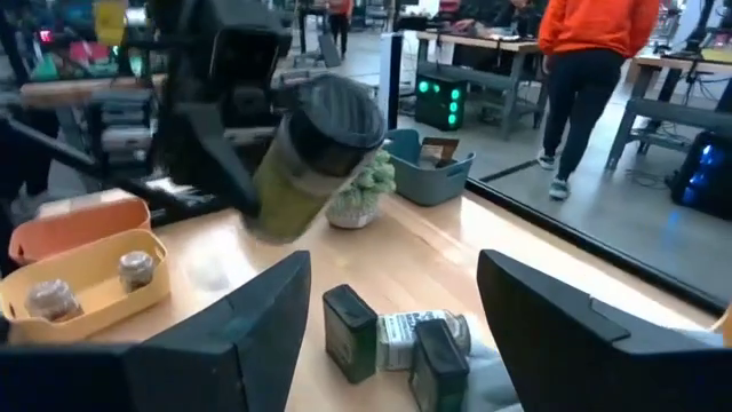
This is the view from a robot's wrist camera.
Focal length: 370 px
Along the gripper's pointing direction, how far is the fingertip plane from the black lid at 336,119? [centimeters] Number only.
7.7
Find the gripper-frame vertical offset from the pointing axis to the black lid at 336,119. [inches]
up by 1.3
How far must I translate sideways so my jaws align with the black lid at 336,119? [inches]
left by 0.9
